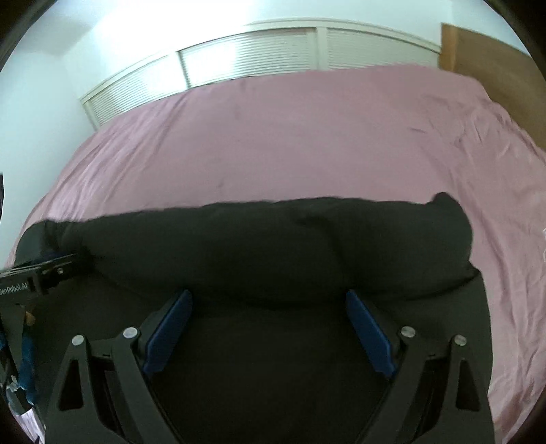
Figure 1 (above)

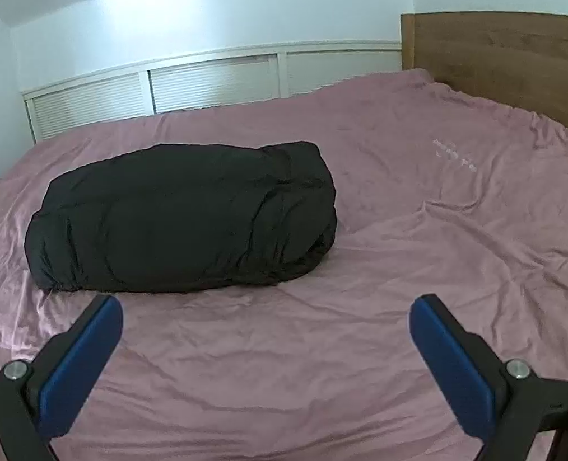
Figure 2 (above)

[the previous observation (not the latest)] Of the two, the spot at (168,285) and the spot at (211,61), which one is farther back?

The spot at (211,61)

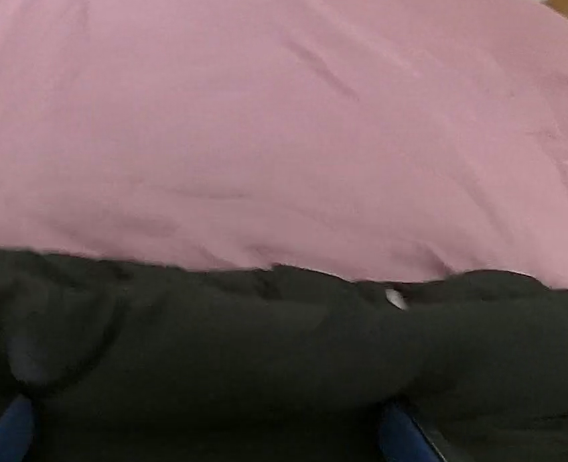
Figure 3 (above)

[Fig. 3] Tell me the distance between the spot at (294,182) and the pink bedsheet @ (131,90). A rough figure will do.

129 mm

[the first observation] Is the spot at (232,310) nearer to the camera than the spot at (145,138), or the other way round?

The spot at (232,310)

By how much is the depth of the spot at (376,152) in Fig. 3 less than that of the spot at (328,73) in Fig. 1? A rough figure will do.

139 mm

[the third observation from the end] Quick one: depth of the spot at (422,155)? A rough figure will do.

232 mm

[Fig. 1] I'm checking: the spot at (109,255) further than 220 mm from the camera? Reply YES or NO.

NO

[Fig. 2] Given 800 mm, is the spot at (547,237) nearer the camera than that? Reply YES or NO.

YES

